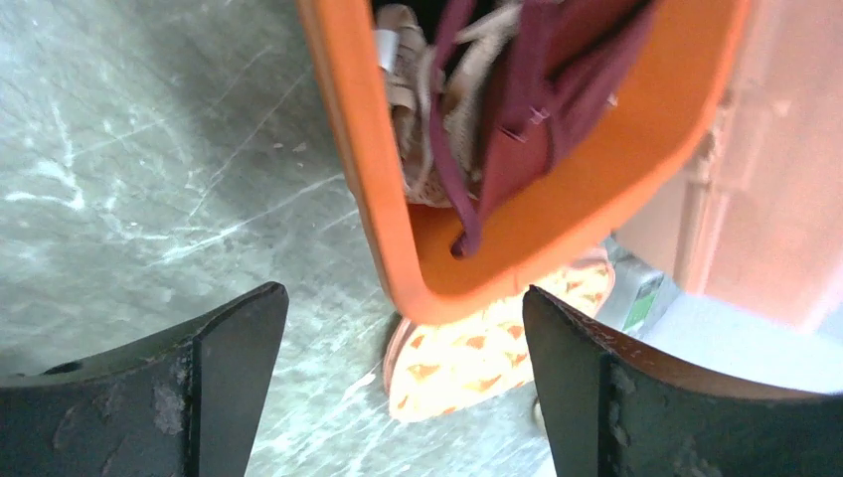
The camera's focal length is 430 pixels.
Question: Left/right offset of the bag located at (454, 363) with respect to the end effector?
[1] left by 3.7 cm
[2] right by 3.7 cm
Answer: 2

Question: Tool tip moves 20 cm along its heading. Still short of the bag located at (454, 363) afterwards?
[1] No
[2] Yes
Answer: 1

